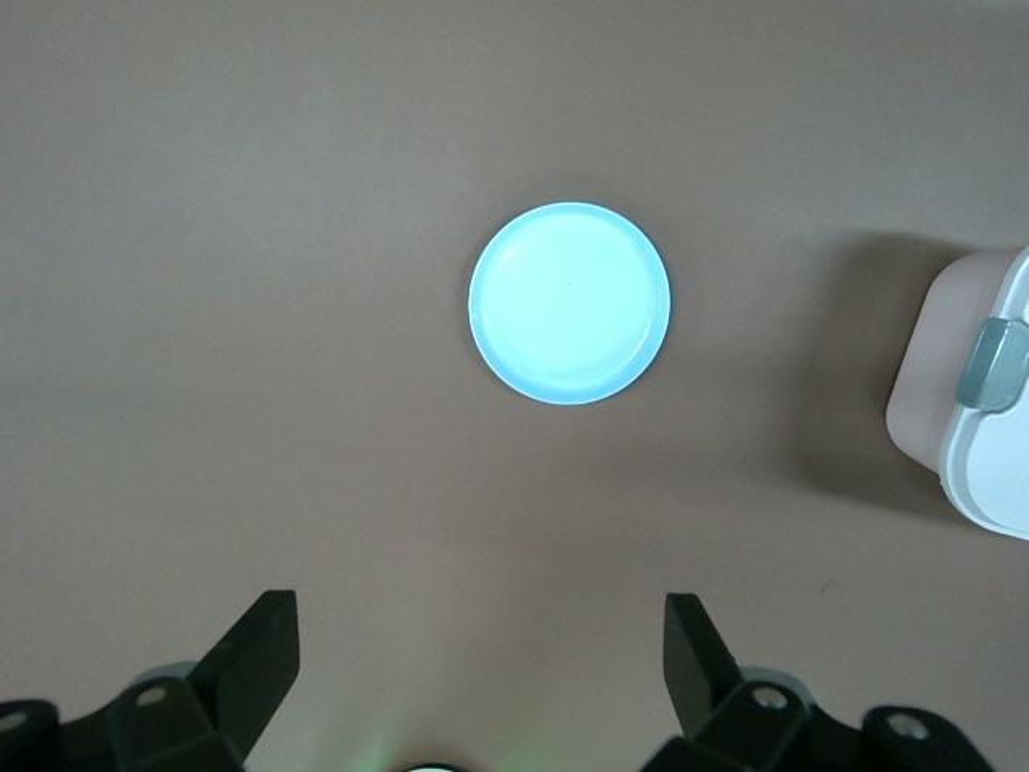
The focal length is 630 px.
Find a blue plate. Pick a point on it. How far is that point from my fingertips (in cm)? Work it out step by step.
Where the fingertips would meet: pixel (480, 628), depth ~ 16.4 cm
Blue plate: pixel (569, 298), depth ~ 58.5 cm
Ahead = object depth - fingertip depth = 58.5 - 16.4 = 42.1 cm
Right of the fingertips ~ 5.8 cm
Down from the fingertips ~ -15.1 cm
Distance = sqrt(ahead**2 + right**2 + down**2) = sqrt(42.1**2 + 5.8**2 + (-15.1)**2) = 45.1 cm
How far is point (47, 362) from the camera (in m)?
0.625
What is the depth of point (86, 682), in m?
0.697
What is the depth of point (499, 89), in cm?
55.9
